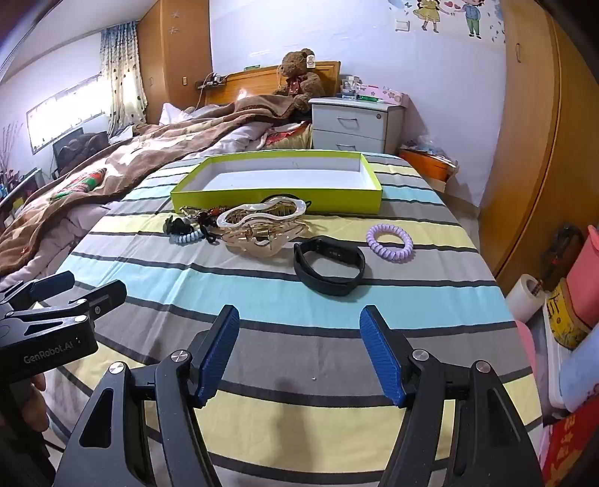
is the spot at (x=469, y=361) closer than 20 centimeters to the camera yes
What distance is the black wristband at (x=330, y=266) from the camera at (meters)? 0.207 meters
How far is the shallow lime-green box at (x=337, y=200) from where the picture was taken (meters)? 0.261 meters
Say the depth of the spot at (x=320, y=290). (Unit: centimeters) 18.4 centimeters
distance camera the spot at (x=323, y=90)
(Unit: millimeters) 1116 millimeters
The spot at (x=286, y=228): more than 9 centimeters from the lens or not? yes
